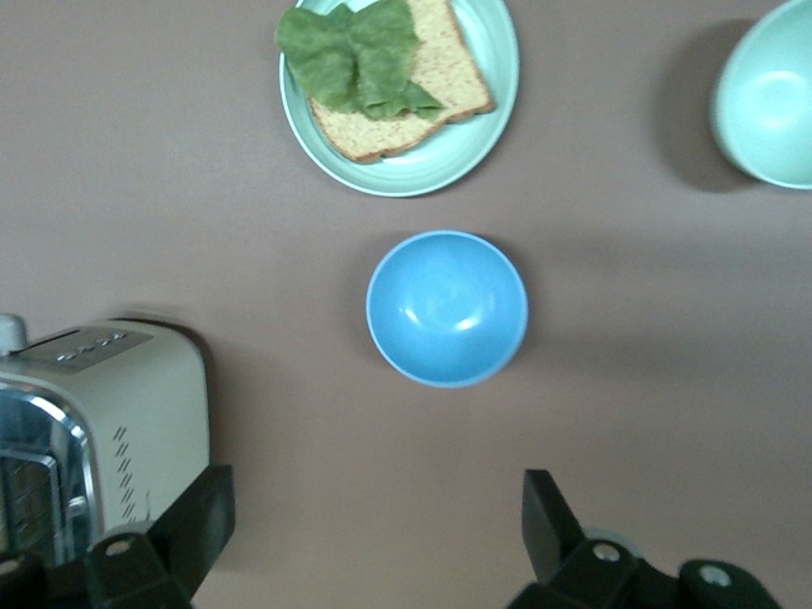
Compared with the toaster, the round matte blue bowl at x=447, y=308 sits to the right in the photo.
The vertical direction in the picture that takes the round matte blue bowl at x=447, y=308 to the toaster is down.
